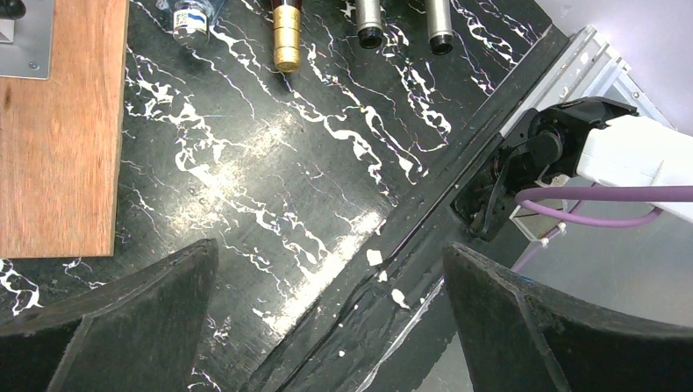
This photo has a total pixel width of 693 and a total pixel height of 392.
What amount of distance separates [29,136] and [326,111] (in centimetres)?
29.9

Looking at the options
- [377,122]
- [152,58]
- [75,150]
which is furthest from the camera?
[377,122]

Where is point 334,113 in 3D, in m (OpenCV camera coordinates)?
(-0.014, -0.098, 0.456)

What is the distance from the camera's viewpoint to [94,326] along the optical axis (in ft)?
0.234

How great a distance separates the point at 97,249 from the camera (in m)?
0.346

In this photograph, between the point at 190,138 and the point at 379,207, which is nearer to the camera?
the point at 190,138

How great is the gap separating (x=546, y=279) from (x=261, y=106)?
425 mm

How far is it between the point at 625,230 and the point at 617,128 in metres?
0.285

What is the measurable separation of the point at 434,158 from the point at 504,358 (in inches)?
15.96

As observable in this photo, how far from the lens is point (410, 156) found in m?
0.477

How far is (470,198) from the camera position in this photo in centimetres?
48.8

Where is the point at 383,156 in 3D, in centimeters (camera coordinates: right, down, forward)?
(4.5, -4.8, 46.6)

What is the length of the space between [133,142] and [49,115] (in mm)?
76

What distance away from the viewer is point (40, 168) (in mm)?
345

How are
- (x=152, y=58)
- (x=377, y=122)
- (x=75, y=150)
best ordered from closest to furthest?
(x=75, y=150) < (x=152, y=58) < (x=377, y=122)

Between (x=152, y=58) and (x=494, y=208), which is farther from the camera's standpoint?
(x=494, y=208)

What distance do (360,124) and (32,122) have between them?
0.336m

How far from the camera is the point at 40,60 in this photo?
0.358m

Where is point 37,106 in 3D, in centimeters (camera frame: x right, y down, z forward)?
(-29.6, -8.6, 35.2)

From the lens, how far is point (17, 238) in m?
0.330

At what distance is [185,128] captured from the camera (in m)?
0.403

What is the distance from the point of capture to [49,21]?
0.366m
